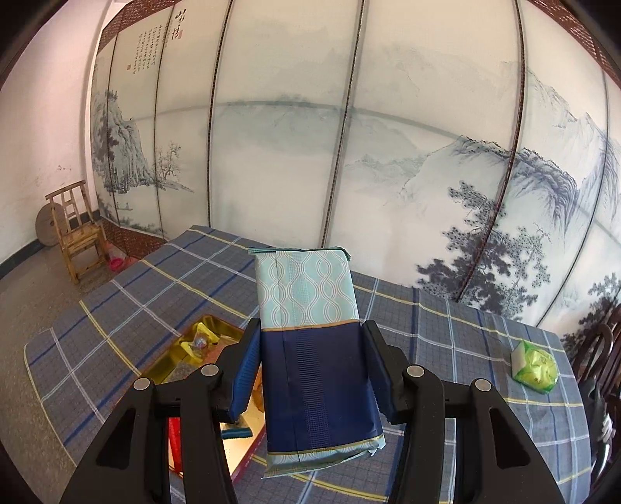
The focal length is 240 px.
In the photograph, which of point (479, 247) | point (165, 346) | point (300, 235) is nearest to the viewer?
point (165, 346)

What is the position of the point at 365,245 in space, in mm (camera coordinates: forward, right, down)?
(750, 171, -56)

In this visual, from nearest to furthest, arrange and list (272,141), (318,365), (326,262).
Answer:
(318,365)
(326,262)
(272,141)

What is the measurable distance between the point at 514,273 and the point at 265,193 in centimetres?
91.3

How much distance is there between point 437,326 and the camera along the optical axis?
48.1 cm

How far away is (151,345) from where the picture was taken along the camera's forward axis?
1.091 feet

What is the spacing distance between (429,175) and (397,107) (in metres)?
0.211

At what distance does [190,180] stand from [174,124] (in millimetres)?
292

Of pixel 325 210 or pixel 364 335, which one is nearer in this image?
pixel 364 335

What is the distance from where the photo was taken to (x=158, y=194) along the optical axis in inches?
42.31

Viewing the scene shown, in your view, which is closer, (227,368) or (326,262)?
(227,368)

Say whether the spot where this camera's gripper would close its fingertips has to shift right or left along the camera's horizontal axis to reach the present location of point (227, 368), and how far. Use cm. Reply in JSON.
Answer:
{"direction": "left", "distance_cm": 3.2}

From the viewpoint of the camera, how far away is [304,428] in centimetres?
8.5

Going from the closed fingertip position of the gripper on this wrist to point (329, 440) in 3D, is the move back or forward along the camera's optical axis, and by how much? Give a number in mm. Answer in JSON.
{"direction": "back", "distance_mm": 47}

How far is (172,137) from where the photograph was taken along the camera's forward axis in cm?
84.8

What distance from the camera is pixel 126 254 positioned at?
4.748ft

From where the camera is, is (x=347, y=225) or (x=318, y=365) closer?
(x=318, y=365)

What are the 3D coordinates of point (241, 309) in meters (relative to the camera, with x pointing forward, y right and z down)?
(0.455, -0.140, 0.093)

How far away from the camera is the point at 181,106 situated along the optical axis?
0.749 m

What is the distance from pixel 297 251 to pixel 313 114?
636 millimetres

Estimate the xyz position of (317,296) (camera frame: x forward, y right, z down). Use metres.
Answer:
(0.126, 0.003, 0.018)

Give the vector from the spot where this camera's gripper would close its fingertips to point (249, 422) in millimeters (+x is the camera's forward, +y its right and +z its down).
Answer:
(138, -86, 183)

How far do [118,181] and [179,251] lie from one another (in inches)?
44.66

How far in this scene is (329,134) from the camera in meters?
0.625

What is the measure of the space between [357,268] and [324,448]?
2.418 ft

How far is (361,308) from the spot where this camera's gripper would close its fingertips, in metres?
0.400

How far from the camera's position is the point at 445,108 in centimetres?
46.7
